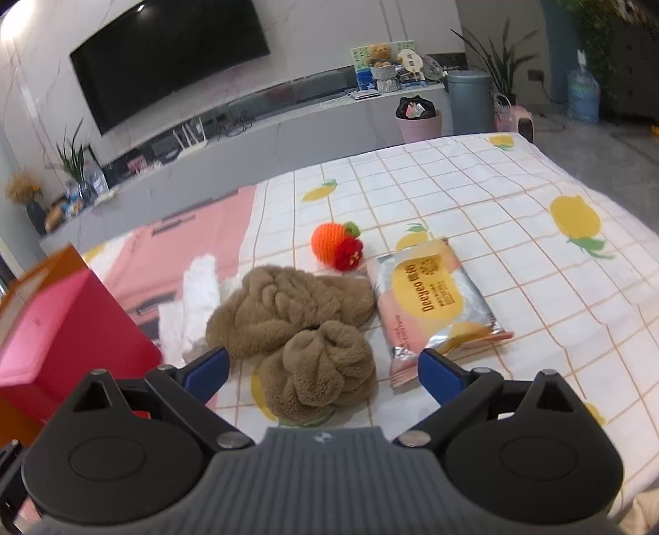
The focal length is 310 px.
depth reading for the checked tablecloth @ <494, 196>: 32.2 cm
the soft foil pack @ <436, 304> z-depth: 21.0 cm
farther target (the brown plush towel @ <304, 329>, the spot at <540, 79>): the spot at <540, 79>
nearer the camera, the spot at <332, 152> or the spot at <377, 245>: the spot at <377, 245>
